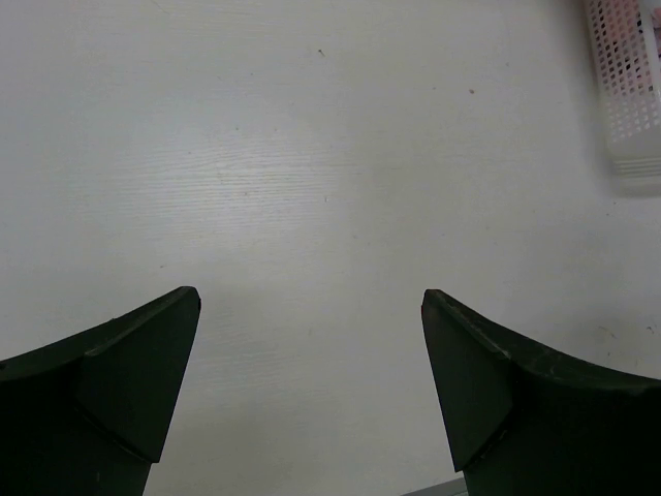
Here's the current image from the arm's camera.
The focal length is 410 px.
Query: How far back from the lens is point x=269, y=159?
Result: 453 mm
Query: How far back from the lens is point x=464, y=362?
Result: 105 mm
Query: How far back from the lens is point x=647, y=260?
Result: 584 mm
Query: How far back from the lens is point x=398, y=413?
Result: 471 mm
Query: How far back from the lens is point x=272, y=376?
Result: 437 mm
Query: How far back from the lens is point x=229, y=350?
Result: 428 mm
